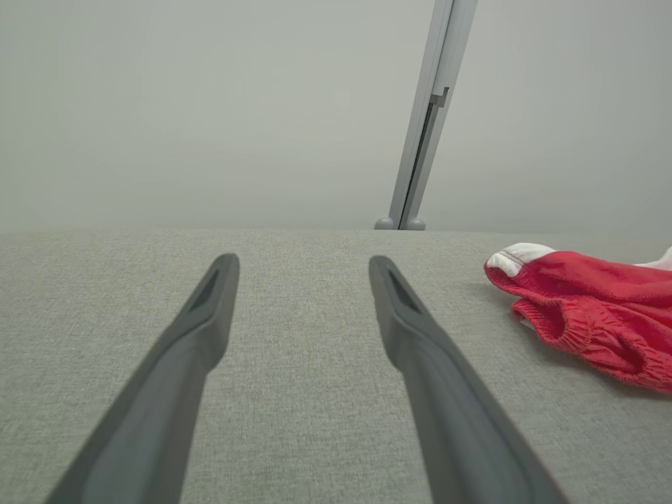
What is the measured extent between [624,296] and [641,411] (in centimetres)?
7.7

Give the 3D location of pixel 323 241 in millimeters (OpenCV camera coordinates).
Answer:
(-13, -12, 372)

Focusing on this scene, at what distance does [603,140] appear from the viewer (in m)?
0.71

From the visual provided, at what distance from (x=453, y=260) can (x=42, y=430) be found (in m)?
0.34

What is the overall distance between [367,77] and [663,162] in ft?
2.26

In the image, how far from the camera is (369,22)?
537mm

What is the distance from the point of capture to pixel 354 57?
0.56m

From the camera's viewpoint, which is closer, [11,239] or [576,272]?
[576,272]

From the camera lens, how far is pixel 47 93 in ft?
1.69

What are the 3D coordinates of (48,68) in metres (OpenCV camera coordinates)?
(-0.462, -0.295, 0.498)

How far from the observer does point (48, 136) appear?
549 millimetres

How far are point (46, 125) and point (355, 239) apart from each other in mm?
582

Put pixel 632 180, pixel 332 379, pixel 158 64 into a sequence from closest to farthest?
1. pixel 332 379
2. pixel 158 64
3. pixel 632 180

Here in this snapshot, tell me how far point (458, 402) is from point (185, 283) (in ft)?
0.86

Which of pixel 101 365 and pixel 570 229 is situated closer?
pixel 101 365

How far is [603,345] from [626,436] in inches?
2.12

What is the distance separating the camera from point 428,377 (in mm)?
69

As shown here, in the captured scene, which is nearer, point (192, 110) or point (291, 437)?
point (291, 437)

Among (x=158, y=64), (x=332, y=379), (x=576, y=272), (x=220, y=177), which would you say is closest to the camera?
(x=332, y=379)

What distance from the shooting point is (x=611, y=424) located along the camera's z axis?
0.21 metres

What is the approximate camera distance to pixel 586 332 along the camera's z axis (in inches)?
9.09

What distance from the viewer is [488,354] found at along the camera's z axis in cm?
24.6

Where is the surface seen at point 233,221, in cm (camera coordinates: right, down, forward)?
(-20.8, -6.2, 68.4)
